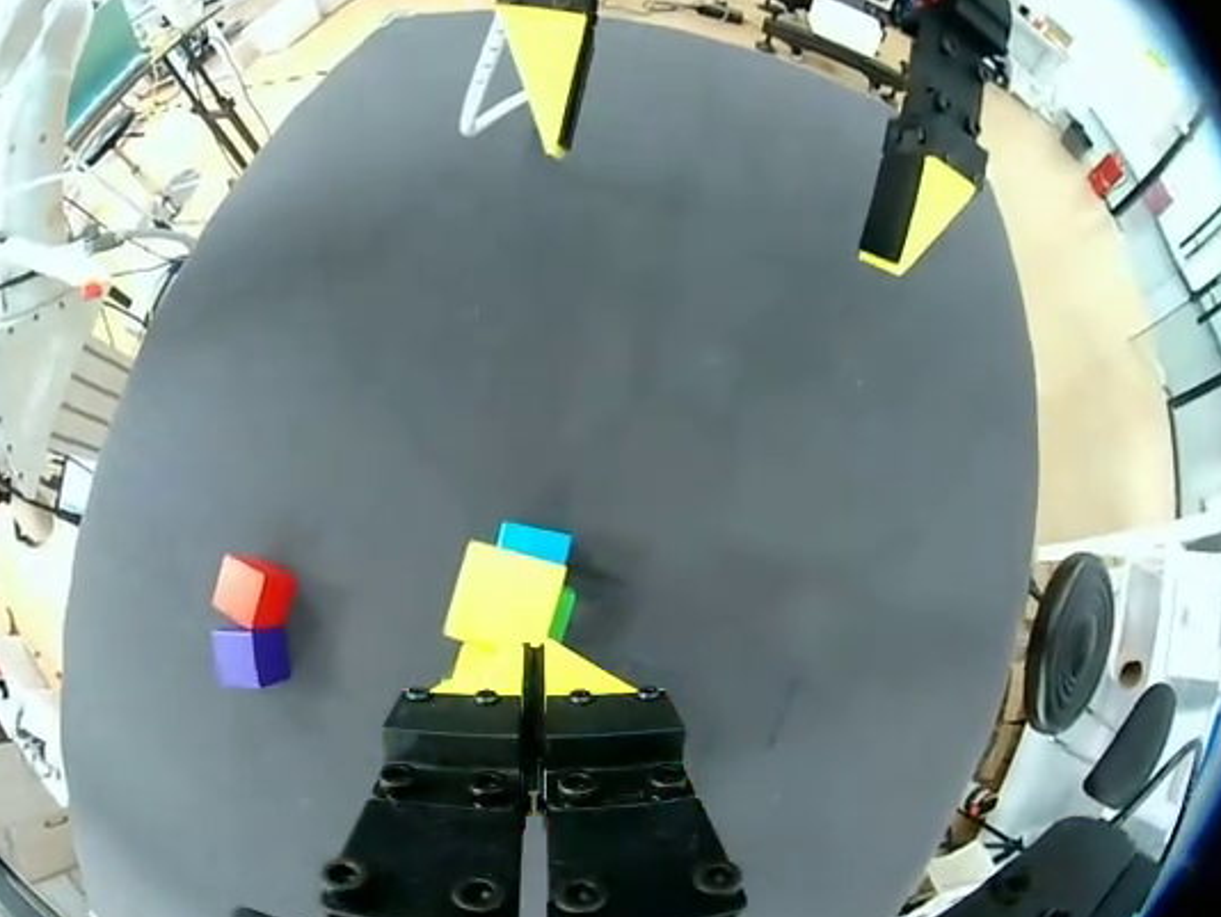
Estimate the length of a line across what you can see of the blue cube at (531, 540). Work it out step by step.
Actual span ≈ 2.9 cm
Edges: (498, 532), (567, 550)
Apparent span = √((567 - 498)² + (550 - 532)²) = 71 px
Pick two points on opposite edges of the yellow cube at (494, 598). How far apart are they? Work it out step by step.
Actual span ≈ 2.9 cm
Edges: (457, 587), (551, 615)
Apparent span = √((551 - 457)² + (615 - 587)²) = 98 px
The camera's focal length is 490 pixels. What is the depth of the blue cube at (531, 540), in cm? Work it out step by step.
Distance from the camera = focal length × actual span / apparent span = 490 × 2.9 / 71 = 20.0 cm
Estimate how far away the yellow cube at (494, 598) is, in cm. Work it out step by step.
Distance from the camera = focal length × actual span / apparent span = 490 × 2.9 / 98 = 14.5 cm
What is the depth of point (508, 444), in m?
0.239
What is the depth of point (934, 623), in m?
0.204
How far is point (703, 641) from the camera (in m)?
0.214
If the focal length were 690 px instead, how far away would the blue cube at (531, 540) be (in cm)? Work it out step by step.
Distance from the camera = focal length × actual span / apparent span = 690 × 2.9 / 71 = 28.2 cm
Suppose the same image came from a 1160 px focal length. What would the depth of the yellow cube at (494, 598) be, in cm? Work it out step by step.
Distance from the camera = focal length × actual span / apparent span = 1160 × 2.9 / 98 = 34.3 cm
